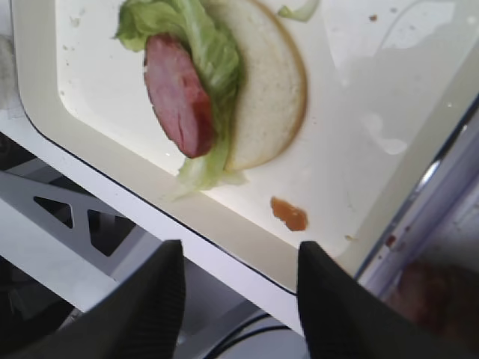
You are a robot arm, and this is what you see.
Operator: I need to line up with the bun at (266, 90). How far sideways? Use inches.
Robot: I'd say 0.5 inches right.
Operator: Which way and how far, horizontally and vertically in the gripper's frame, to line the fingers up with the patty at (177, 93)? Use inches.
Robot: It's 1.1 inches left and 1.8 inches up.
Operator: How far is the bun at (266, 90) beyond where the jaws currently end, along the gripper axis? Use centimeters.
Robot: Estimated 7.5 centimeters.
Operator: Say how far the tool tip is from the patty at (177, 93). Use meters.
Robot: I'd put it at 0.085 meters.
